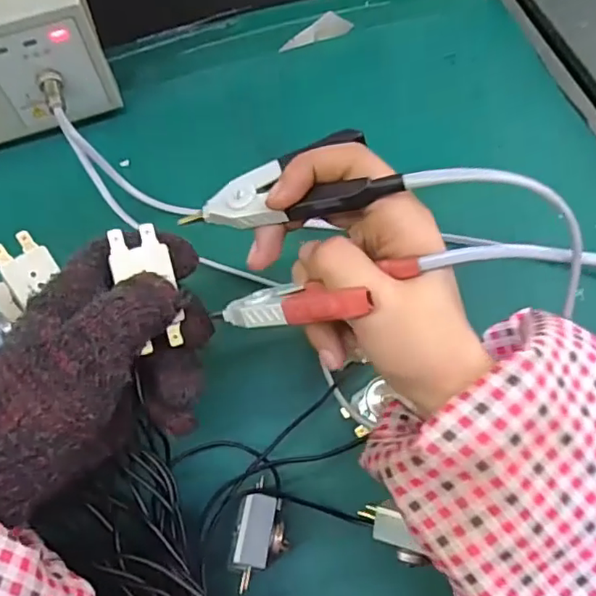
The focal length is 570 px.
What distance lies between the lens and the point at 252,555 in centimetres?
30.1

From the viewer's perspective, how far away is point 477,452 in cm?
21.8

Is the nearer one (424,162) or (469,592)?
(469,592)

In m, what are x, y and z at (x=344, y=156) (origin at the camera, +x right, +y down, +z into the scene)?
(0.019, -0.058, 0.237)

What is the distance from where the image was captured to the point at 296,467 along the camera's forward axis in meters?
0.358

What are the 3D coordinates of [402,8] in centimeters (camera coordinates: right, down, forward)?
(9.5, -26.4, 52.3)

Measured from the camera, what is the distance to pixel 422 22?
1.674ft

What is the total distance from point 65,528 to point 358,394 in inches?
7.88

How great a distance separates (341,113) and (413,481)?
0.377 m

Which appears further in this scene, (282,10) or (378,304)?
(282,10)

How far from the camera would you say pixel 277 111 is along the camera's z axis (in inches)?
20.46

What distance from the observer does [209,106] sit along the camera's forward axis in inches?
20.10

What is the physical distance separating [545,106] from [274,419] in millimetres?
332

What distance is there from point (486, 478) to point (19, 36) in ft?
1.334

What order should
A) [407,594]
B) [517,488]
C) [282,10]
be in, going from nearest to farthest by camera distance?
[517,488] → [407,594] → [282,10]

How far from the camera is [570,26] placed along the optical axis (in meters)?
0.520

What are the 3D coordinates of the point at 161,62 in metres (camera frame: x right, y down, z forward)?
(-0.122, -0.211, 0.514)

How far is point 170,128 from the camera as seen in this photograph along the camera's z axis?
1.626ft

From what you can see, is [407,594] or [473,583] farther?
[407,594]

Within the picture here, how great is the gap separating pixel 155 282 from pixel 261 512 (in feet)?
0.471

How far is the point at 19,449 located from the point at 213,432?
13.9 centimetres

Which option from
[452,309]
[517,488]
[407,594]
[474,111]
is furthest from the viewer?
[474,111]

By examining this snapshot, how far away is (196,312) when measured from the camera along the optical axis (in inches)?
11.05
